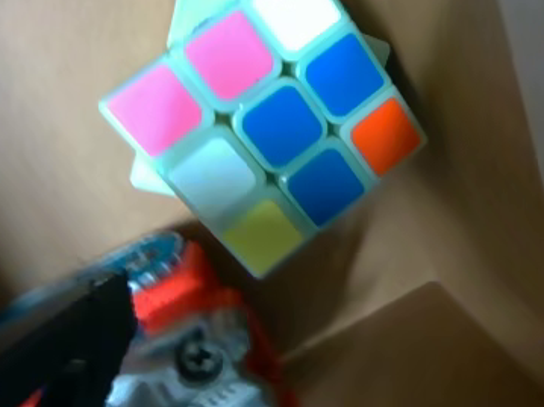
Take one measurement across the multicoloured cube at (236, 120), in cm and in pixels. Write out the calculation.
Actual size ≈ 5.7 cm
Edge pixels: (164, 182), (352, 23)
Apparent size = √((352 − 164)² + (182 − 23)²) = 246 px
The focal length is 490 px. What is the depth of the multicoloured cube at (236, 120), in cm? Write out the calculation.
Depth = focal length × actual size ÷ apparent size = 490 × 5.7 ÷ 246 = 11.4 cm
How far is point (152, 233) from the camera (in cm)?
16.6
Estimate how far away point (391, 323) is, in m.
0.192
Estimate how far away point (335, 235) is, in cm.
18.8
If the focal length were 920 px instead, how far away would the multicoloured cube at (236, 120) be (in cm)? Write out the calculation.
Depth = focal length × actual size ÷ apparent size = 920 × 5.7 ÷ 246 = 21.3 cm
